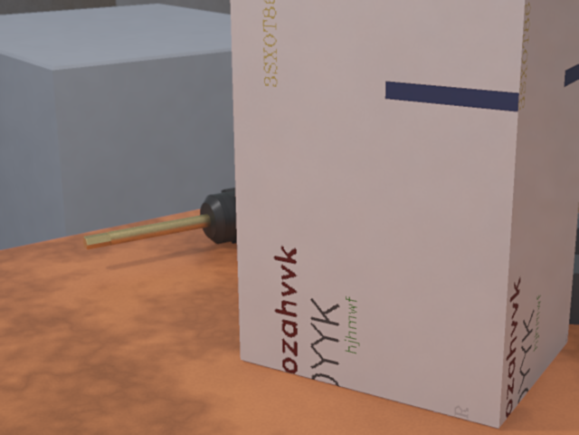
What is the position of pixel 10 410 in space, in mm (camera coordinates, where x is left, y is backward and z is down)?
(82, -290, 56)

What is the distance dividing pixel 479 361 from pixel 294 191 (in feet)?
0.235

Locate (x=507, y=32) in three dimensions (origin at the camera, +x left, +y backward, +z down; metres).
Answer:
(-0.054, -0.244, -0.046)

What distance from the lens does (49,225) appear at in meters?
1.364

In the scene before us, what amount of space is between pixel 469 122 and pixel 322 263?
64mm

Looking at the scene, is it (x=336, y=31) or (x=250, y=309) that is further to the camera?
(x=250, y=309)

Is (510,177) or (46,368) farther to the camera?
(46,368)

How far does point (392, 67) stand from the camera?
26.3 cm

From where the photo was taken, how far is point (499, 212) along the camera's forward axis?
0.846ft

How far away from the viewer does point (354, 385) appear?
297 mm

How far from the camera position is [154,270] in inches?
15.71

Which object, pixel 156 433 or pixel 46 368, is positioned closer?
pixel 156 433

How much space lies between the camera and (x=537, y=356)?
0.981 ft

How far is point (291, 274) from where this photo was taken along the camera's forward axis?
0.980ft

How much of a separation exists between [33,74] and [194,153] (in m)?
0.246

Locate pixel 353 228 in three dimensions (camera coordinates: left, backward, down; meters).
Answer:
(-0.018, -0.283, 0.003)

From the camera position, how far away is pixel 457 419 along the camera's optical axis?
0.925 ft

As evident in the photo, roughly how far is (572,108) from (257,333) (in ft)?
0.386

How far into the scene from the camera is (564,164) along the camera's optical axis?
0.292 m

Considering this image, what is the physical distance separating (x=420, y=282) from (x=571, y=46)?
7.9 cm

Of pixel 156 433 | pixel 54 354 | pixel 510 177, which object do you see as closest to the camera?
pixel 510 177

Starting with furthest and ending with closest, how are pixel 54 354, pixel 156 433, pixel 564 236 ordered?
pixel 54 354 > pixel 564 236 > pixel 156 433
